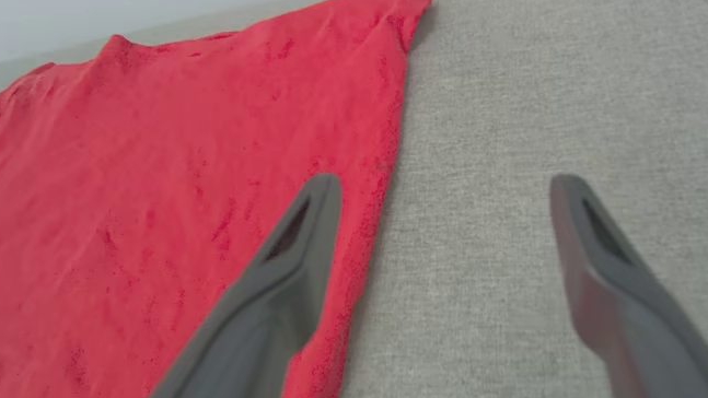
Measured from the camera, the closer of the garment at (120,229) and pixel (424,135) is pixel (424,135).
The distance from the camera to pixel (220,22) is 42.7 cm.
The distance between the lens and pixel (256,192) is 27.1 cm.
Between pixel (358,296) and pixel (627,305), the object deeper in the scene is pixel (358,296).
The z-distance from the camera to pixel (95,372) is 24.7 cm.
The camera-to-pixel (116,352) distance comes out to 24.8 cm.
